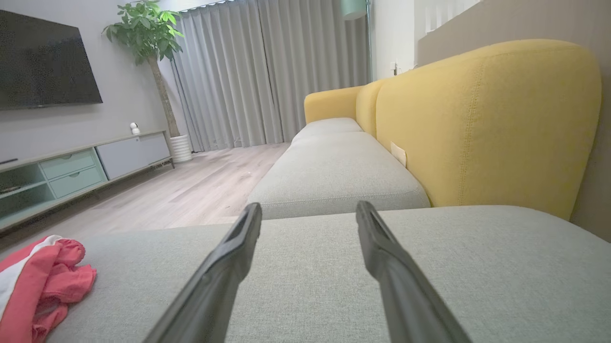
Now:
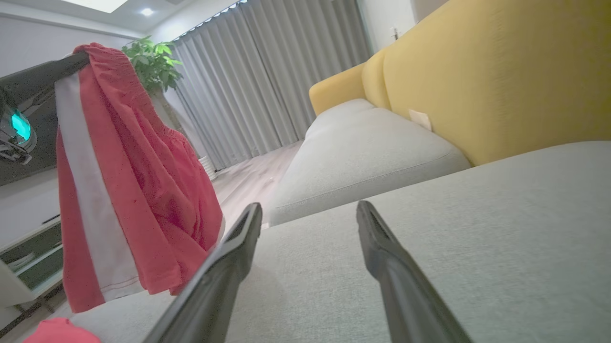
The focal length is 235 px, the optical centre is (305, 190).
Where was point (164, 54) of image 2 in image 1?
[168, 23]
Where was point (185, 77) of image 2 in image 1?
[184, 51]
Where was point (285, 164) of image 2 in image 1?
[265, 162]
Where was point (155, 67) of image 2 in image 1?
[156, 34]
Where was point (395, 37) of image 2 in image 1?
[394, 72]
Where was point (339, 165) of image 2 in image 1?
[319, 178]
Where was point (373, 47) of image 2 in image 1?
[372, 73]
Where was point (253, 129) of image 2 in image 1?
[241, 120]
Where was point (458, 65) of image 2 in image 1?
[438, 118]
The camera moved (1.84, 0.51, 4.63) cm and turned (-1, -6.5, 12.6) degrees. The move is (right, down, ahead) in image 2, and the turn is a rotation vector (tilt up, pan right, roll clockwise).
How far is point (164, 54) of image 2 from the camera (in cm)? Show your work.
In image 1: (168, 23)
Lens distortion: small
With the camera's turn undone = (168, 23) rotated by (1, 6.5, -12.6) degrees = (169, 57)
Parallax in x = 169 − 164 = 5 px, too small to triangulate
Estimated depth ≈ 294.5 cm
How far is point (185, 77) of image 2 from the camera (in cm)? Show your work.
In image 1: (184, 51)
Lens distortion: small
With the camera's turn undone = (184, 51) rotated by (1, 6.5, -12.6) degrees = (189, 79)
Parallax in x = 189 − 185 = 4 px, too small to triangulate
Estimated depth ≈ 366.9 cm
